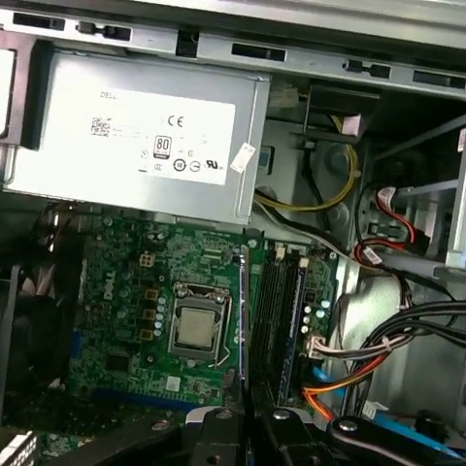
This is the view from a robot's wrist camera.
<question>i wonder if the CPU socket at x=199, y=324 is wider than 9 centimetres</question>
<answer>nope</answer>
